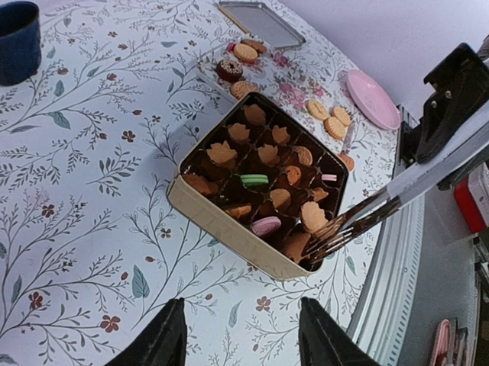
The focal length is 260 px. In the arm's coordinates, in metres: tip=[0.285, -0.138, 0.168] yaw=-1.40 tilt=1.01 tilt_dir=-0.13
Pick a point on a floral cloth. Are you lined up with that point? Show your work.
Floral cloth: pixel (99, 129)
Where the gripper would land if lowered straight down: (170, 306)
Offset right in the image: about -0.108 m
Offset up in the image: about 0.183 m
Image right, in the arm's axes = (cos(yaw), sin(yaw)) = (cos(-1.40), sin(-1.40)) = (0.170, -0.985)
Image up, in the arm's axes = (-sin(yaw), cos(yaw)) = (0.985, 0.170)
Move = offset right * image right + offset up * image up = -0.108 * (0.170, -0.985) + 0.183 * (0.985, 0.170) = (0.162, 0.137) m
Target = tip + move = (0.285, -0.138) + (0.162, 0.137) = (0.447, -0.001) m
Length of the move = sqrt(0.162^2 + 0.137^2) = 0.212 m
Lined up (within 0.02 m)? 0.212 >= 0.02, so no
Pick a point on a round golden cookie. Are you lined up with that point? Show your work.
Round golden cookie: pixel (333, 126)
Where the gripper would land if lowered straight down: (170, 306)
Offset right in the image: about 0.257 m
Offset up in the image: about 0.304 m
Image right, in the arm's axes = (cos(yaw), sin(yaw)) = (cos(-1.40), sin(-1.40)) = (0.170, -0.985)
Image up, in the arm's axes = (-sin(yaw), cos(yaw)) = (0.985, 0.170)
Move = offset right * image right + offset up * image up = 0.257 * (0.170, -0.985) + 0.304 * (0.985, 0.170) = (0.343, -0.201) m
Target = tip + move = (0.285, -0.138) + (0.343, -0.201) = (0.628, -0.339) m
Length of the move = sqrt(0.343^2 + (-0.201)^2) = 0.398 m
Lined up (within 0.02 m)? 0.398 >= 0.02, so no
